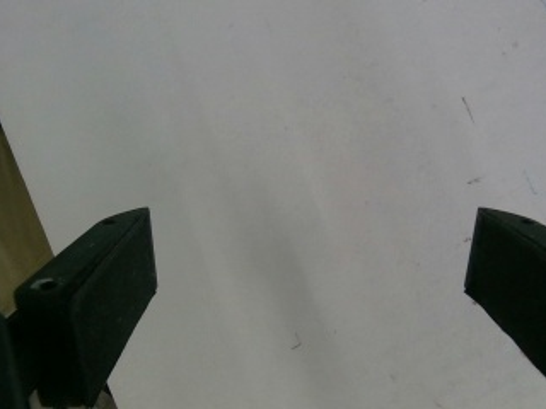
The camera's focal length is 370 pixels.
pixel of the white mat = (299, 128)
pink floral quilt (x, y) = no pink floral quilt visible
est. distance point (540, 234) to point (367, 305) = 5 in
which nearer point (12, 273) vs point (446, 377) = point (446, 377)
